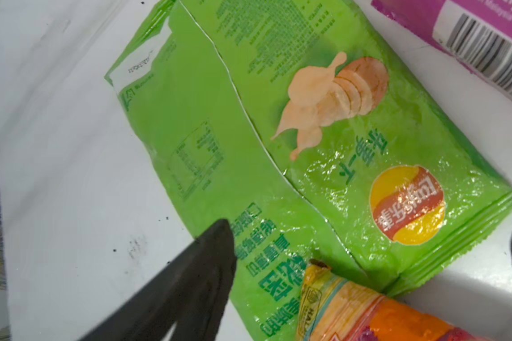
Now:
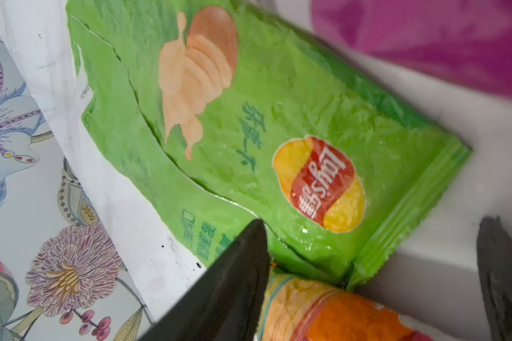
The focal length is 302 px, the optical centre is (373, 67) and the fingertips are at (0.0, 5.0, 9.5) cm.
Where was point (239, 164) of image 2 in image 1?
[336, 174]
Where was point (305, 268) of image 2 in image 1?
[356, 274]
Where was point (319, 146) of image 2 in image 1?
[423, 174]
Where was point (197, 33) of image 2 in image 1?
[353, 71]
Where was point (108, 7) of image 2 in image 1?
[236, 14]
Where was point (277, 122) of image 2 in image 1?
[396, 150]
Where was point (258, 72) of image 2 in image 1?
[394, 112]
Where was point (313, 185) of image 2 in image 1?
[405, 203]
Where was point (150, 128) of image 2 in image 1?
[252, 124]
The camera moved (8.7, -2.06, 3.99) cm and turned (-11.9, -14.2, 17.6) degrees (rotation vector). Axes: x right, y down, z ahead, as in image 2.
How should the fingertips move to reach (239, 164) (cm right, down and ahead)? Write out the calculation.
Match in image 1: (336, 174)
Lens distortion: small
Without the rotation = (336, 174) rotated by (11.9, 14.2, -17.6) degrees = (434, 103)
Disparity in x = 434 - 239 = 195 px
Pixels from centre = 434 - 373 = 61 px
Depth = (focal length × move right - pixels from centre × move ahead) / disparity = (302 × 8.7 - 61 × 3.99) / 195 = (2627.4 - 243.39) / 195 = 2384.01 / 195 = 12.2 cm
Right of the camera ≈ -5.5 cm
Down from the camera ≈ 3.7 cm
From the fingertips = (right, down, depth) - fingertips = (-5.5, 3.7, 12.2) - (0.0, 5.0, 9.5) = (-5.5, -1.3, 2.7) cm
Would closing now pinch that exact spot? no
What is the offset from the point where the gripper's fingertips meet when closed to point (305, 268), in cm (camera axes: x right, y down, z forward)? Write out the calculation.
Match in image 1: (356, 274)
Lens distortion: small
Without the rotation = (356, 274) rotated by (11.9, 14.2, -17.6) degrees = (479, 184)
Disparity in x = 479 - 305 = 174 px
Pixels from centre = 479 - 373 = 106 px
Depth = (focal length × move right - pixels from centre × move ahead) / disparity = (302 × 8.7 - 106 × 3.99) / 174 = (2627.4 - 422.94) / 174 = 2204.46 / 174 = 12.7 cm
Right of the camera ≈ -2.9 cm
Down from the camera ≈ 7.9 cm
From the fingertips = (right, down, depth) - fingertips = (-2.9, 7.9, 12.7) - (0.0, 5.0, 9.5) = (-2.9, 2.9, 3.2) cm
Would closing now pinch that exact spot? no
